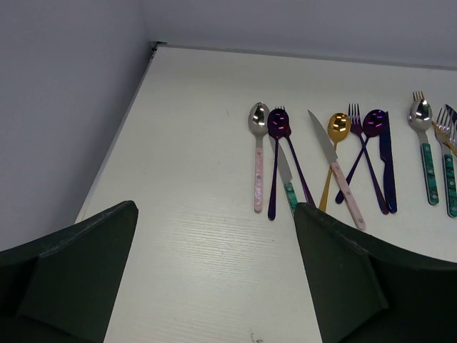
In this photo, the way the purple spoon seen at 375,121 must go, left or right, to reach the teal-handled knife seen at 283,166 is left.
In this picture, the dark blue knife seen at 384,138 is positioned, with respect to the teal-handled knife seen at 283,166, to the right.
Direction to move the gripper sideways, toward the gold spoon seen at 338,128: right.
